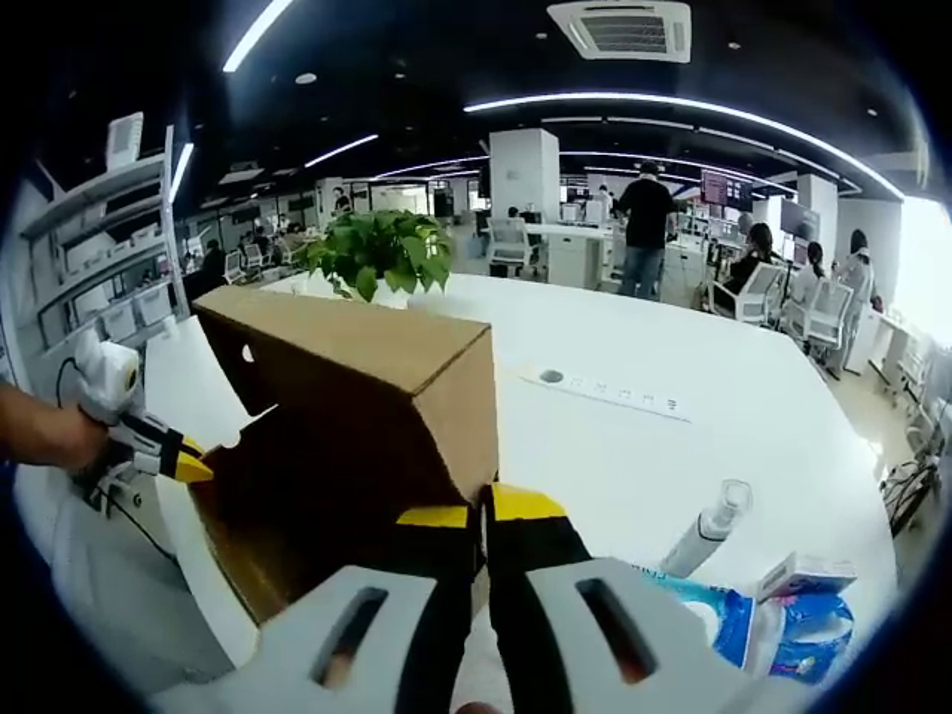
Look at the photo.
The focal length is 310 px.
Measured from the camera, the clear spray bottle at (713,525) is 15 centimeters away.
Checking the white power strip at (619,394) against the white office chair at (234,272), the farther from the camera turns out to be the white office chair.
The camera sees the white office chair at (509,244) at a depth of 330 centimeters.
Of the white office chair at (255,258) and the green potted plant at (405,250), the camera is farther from the white office chair.
